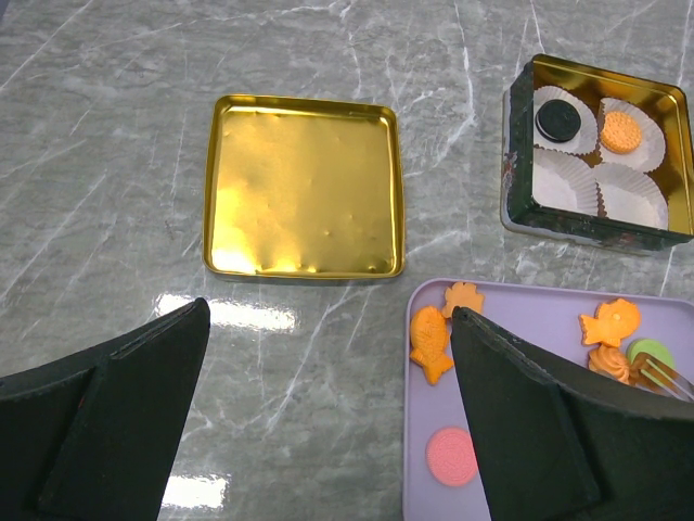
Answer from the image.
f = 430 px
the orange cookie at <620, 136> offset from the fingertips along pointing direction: 0.312 meters.
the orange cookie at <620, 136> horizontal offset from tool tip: 0.295 meters to the right.
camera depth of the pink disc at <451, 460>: 0.338 meters.
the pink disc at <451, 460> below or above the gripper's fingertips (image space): Below.
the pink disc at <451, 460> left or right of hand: Right.
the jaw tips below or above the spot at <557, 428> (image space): Above.
